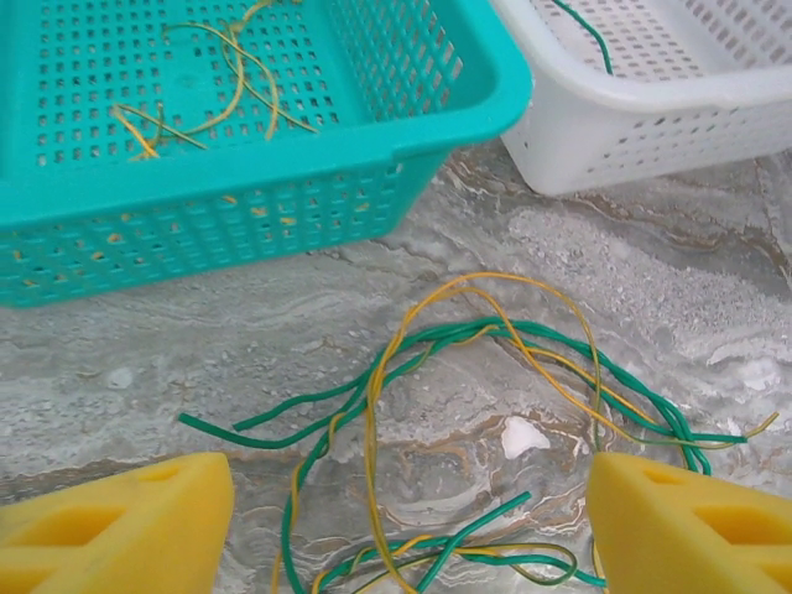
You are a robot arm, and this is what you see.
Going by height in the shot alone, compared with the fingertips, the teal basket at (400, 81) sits higher.
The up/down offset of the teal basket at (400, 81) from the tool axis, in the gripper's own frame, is 6 centimeters up.
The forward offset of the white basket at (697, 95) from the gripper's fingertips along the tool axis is 13 centimeters.
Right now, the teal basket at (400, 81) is 21 centimeters from the gripper tips.
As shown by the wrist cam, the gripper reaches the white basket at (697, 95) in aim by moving up.
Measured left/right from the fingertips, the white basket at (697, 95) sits 11 centimeters right.
